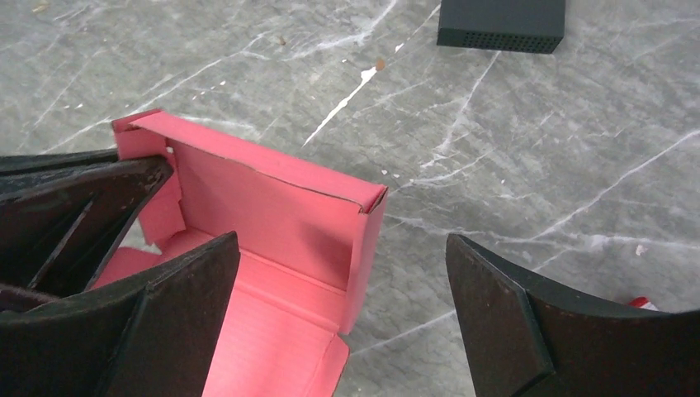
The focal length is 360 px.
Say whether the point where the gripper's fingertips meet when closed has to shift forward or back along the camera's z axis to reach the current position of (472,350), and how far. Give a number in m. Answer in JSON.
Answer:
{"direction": "back", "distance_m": 0.033}

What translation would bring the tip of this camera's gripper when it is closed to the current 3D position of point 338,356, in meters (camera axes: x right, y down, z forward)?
(-0.003, 0.060, 0.028)

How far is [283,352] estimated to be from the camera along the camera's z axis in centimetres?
17.8

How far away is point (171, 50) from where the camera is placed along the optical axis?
34.6cm

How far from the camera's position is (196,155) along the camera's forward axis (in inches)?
7.53

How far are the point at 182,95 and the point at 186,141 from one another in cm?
20.1

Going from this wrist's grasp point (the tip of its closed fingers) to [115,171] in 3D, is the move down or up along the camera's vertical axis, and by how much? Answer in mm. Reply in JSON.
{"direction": "up", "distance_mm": 31}

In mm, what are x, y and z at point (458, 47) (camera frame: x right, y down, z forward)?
(92, -134, 321)

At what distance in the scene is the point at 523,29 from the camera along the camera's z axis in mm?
292

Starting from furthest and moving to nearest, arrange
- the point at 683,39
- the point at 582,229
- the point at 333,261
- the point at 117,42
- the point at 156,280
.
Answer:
the point at 117,42, the point at 683,39, the point at 582,229, the point at 333,261, the point at 156,280

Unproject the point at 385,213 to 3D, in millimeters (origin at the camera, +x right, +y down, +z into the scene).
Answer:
(24, 14, 299)

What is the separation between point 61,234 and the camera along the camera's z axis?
0.518 feet

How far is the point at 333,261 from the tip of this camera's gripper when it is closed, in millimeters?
46

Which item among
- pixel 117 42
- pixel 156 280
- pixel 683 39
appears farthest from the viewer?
pixel 117 42

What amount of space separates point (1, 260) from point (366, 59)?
11.11 inches

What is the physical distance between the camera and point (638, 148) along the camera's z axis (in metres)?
0.291

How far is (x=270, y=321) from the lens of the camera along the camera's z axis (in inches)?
7.38

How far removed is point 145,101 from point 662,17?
473mm

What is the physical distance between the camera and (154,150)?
18.7 centimetres

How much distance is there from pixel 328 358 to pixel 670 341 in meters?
0.155

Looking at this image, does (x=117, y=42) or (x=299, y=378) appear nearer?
(x=299, y=378)

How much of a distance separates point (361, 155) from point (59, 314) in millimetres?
258

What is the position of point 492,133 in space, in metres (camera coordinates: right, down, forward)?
(0.115, -0.054, 0.304)

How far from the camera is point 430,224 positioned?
294mm

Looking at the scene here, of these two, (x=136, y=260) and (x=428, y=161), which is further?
(x=428, y=161)

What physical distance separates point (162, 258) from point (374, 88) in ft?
0.711

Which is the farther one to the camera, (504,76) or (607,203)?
(504,76)
